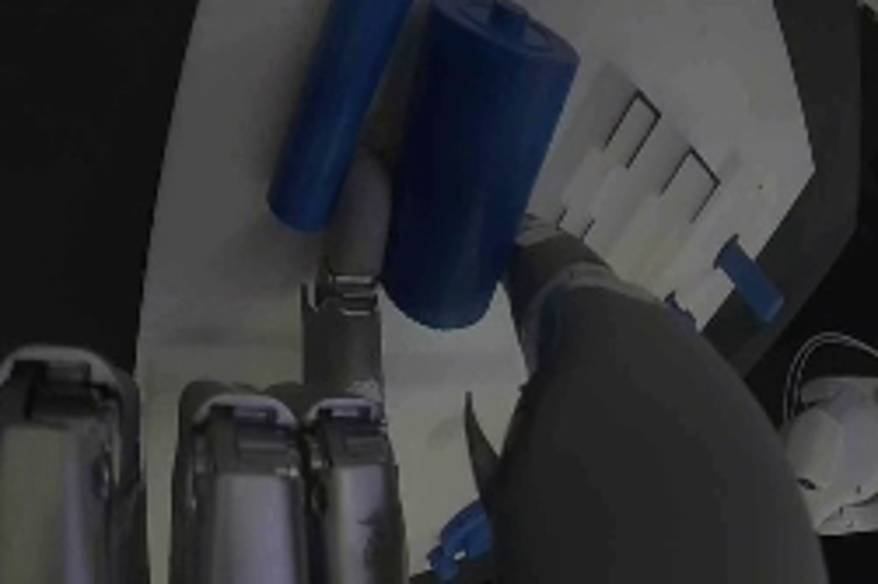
[request] How wide must the gripper open to fit around the blue cylinder seen at x=491, y=85 in cm? Answer in JSON.
[reply] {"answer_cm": 2.9}
[request] Estimate the camera's range to the blue cylinder seen at x=491, y=85. Report lengths in cm. Answer in JSON.
[reply] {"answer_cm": 8.5}
